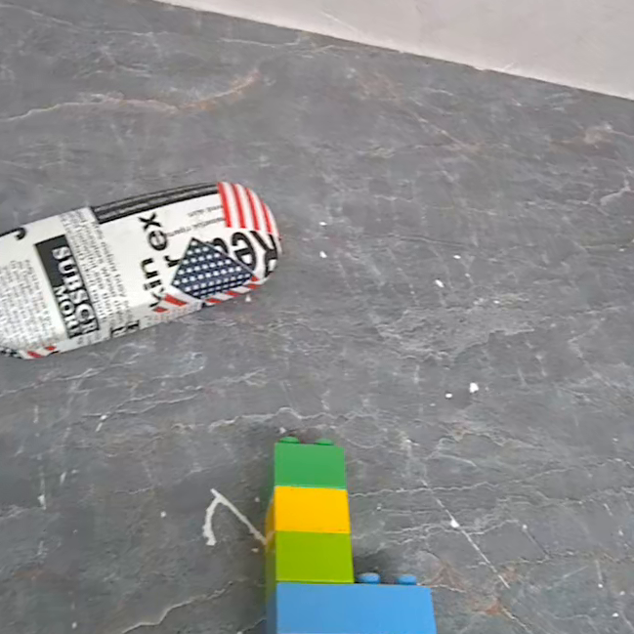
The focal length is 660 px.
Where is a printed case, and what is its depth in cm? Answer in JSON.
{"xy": [124, 268], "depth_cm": 31.8}
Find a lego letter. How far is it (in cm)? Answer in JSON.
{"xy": [344, 610], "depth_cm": 25.5}
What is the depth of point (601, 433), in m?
0.359
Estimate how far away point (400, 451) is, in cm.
33.2
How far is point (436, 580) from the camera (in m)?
0.300
